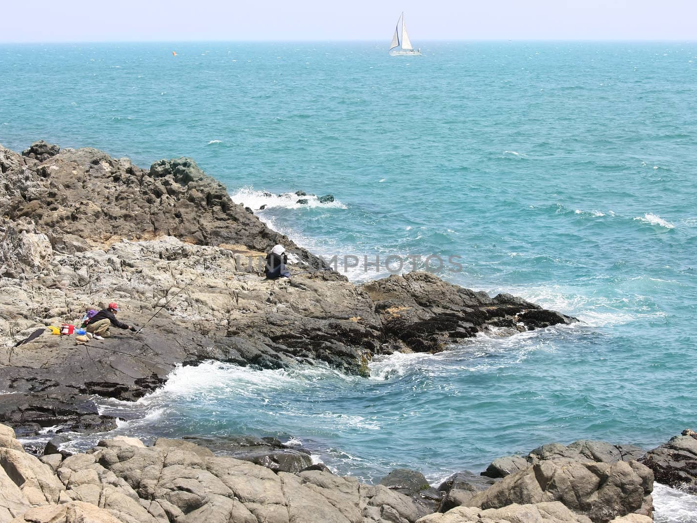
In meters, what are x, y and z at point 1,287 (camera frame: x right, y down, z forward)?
(-12.13, 0.92, 25.86)

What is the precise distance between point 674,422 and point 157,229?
23410 mm

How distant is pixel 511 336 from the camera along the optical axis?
99.4ft

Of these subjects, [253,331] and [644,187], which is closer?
[253,331]

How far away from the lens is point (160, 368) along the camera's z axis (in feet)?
78.6

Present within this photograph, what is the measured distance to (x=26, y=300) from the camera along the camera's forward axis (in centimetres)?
2549

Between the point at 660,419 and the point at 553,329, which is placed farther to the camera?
the point at 553,329

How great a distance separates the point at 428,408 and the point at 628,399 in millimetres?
7357

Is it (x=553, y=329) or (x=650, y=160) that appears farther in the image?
(x=650, y=160)

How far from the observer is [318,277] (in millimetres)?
32124

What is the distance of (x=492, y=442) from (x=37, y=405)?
13.6 metres

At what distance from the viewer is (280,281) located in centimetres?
3015

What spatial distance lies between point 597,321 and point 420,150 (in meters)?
40.7

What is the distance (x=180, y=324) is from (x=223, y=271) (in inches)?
200

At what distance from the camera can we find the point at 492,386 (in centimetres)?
2665

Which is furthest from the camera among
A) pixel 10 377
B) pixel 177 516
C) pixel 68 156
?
pixel 68 156

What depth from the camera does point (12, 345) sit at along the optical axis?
23.3 m

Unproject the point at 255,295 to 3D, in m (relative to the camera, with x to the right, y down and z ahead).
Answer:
(-3.59, 1.32, 28.56)

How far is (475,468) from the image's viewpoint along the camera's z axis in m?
21.3

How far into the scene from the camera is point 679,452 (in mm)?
21103

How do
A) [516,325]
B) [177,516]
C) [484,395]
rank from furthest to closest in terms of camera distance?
[516,325], [484,395], [177,516]

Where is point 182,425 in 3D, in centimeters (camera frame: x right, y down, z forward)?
(-478, 471, 2131)

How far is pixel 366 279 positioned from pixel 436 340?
337 inches
